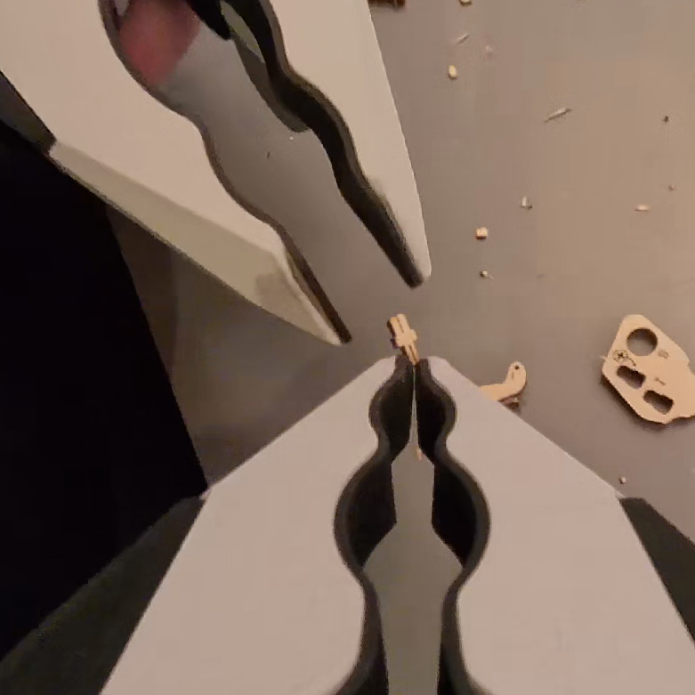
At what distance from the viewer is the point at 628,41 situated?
0.226 metres

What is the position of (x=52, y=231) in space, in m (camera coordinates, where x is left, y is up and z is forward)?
(0.098, 0.036, 0.262)

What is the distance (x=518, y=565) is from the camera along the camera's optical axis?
81 mm

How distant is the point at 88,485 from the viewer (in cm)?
22.0

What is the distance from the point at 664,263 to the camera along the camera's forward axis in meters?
0.197

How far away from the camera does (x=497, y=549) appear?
84 millimetres

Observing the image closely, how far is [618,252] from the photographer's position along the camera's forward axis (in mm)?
203

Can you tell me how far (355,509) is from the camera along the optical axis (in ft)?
0.314

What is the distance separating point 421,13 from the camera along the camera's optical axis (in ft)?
0.831

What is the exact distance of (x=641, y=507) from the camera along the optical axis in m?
0.089
